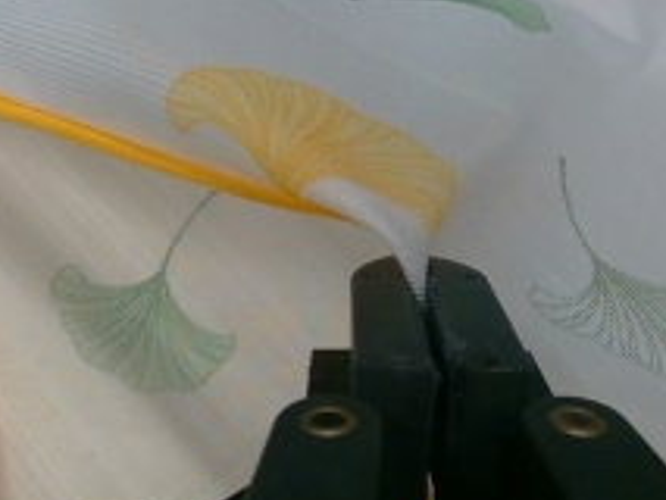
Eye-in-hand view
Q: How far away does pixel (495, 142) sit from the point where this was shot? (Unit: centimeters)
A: about 21.4 cm
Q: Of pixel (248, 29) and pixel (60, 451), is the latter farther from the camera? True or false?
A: false
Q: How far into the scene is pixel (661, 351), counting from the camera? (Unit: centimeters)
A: about 18.4 cm
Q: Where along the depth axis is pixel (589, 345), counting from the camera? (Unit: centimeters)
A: about 18.5 cm
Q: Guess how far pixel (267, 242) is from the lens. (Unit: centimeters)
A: about 19.8 cm
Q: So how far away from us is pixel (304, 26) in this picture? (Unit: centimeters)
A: about 23.2 cm
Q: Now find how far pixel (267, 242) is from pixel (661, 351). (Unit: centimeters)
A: about 11.5 cm
